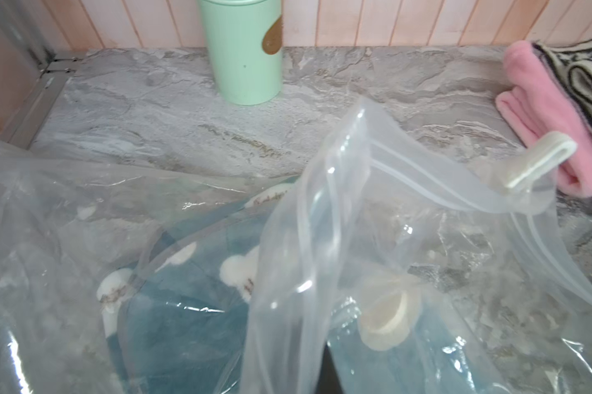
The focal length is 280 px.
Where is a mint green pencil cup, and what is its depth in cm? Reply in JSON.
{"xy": [240, 6], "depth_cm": 29.9}
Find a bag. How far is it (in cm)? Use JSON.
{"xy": [521, 324], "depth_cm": 26.0}
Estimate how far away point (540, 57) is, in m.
0.361
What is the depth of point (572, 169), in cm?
32.3
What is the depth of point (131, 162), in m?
0.341
